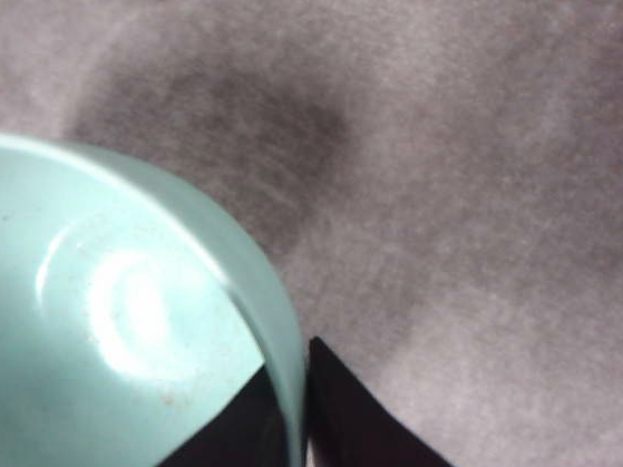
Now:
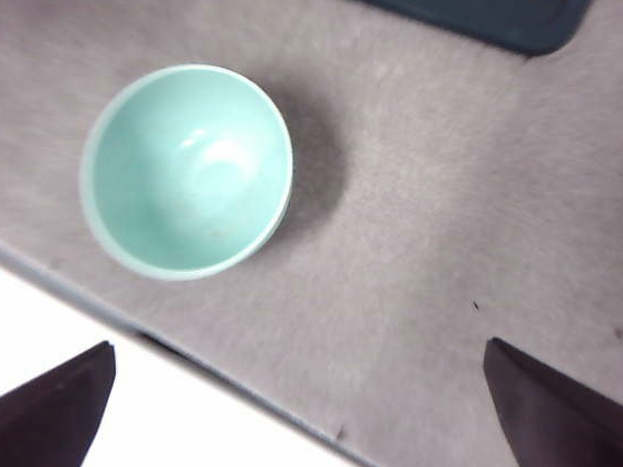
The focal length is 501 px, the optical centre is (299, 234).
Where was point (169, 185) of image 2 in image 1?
[73, 291]
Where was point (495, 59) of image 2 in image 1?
out of view
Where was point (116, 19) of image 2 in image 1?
out of view
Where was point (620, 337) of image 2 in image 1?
out of view
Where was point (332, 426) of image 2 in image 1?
out of view
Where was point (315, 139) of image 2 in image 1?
[384, 192]
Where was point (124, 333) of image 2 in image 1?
out of view
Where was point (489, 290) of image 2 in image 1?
out of view
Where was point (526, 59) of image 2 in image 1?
out of view
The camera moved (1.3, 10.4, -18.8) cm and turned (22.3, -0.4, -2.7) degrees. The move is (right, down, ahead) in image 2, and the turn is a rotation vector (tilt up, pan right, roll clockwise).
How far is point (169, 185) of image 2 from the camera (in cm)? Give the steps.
Match in image 1: (73, 291)
Lens distortion: small
With the camera's turn undone = (73, 291) rotated by (-22.3, 0.4, 2.7) degrees = (41, 496)
Shift in y = 496 − 185 = 311 px
Pixels from centre = 496 − 234 = 262 px
Depth = (focal length × move down − pixels from centre × move ahead) / shift = (501 × 10.4 − 262 × (-18.8)) / 311 = (5210.4 − (-4925.6)) / 311 = 10136 / 311 = 32.6 cm
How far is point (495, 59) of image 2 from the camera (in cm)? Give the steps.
Match in image 1: out of view, so can't triangulate
Estimated depth ≈ 30.5 cm
